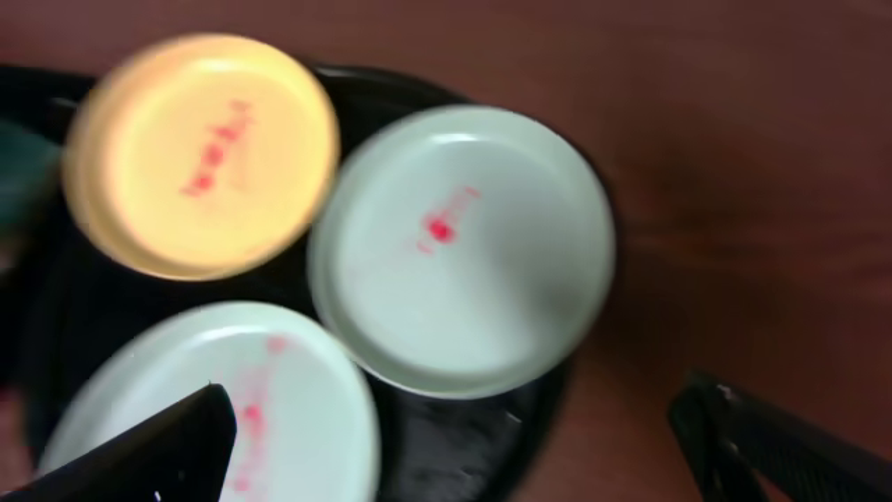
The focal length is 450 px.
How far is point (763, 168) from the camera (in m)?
0.308
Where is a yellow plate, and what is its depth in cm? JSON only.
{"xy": [202, 151], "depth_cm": 33.3}
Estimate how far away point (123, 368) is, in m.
0.277
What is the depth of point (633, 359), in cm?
27.2
